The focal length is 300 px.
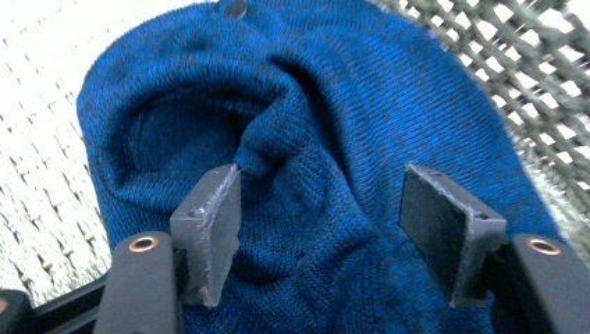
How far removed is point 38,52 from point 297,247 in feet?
0.58

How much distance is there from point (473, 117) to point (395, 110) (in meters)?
0.04

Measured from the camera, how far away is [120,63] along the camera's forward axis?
122mm

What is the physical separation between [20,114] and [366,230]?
0.18m

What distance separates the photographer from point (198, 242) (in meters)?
0.07

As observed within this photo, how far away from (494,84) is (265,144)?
0.400 ft

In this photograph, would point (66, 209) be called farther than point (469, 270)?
Yes

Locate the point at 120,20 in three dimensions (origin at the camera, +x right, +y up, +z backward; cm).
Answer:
(-9.8, 8.3, -16.9)

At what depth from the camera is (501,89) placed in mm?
147

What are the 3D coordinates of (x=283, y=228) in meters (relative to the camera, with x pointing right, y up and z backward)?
(-0.004, -0.023, -0.113)

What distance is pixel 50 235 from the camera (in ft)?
0.47

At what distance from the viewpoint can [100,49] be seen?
0.541 ft

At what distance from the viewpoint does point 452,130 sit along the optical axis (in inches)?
4.74

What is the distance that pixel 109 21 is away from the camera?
168mm

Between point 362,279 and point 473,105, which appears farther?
point 473,105

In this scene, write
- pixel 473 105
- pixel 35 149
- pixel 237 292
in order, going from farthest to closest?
pixel 35 149, pixel 473 105, pixel 237 292

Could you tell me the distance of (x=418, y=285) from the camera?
9.4cm

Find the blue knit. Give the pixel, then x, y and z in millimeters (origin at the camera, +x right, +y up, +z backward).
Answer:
[306,125], at (4, 14, -106)
